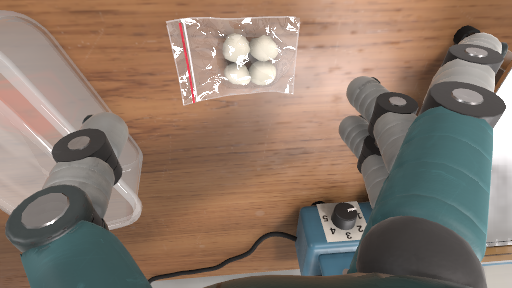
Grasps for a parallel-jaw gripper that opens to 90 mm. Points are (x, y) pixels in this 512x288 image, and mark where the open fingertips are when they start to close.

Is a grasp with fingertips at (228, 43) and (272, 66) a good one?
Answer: No

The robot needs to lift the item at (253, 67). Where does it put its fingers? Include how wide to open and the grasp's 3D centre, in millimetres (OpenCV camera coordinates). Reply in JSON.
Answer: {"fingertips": [[207, 57], [290, 57]], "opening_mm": 59, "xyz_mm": [-4, -61, 200]}

